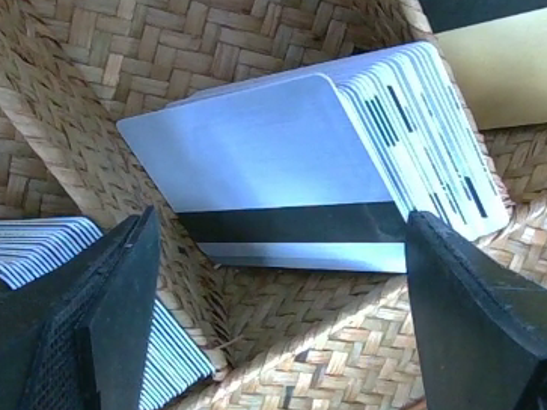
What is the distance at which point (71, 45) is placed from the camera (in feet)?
0.635

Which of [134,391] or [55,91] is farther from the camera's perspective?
[55,91]

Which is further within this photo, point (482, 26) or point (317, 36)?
point (317, 36)

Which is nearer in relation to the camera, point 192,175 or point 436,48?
point 436,48

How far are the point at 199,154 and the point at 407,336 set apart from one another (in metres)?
0.123

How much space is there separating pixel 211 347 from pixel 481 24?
0.116 meters

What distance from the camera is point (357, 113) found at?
0.148 metres

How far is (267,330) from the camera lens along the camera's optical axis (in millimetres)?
192

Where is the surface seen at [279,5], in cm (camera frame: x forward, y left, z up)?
(19.8, -0.2, 6.2)

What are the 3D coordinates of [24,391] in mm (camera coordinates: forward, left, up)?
(74, 28, -20)

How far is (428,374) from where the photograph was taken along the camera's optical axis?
0.126 m

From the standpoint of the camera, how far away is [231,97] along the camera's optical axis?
0.162 m

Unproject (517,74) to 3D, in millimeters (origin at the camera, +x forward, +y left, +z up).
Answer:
(185, -71, 38)

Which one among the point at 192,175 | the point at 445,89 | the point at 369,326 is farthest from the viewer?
the point at 369,326

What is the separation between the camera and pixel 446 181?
15.9 centimetres

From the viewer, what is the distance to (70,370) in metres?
0.089

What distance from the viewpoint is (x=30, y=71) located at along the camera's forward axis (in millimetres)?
162

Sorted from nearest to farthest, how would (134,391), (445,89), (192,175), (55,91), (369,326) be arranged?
(134,391) → (445,89) → (55,91) → (192,175) → (369,326)

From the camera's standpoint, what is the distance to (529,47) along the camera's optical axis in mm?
177

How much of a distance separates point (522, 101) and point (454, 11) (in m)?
0.034

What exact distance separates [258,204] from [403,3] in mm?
71

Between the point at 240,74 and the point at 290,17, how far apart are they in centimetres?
2.4

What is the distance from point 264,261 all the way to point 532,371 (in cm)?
13.6
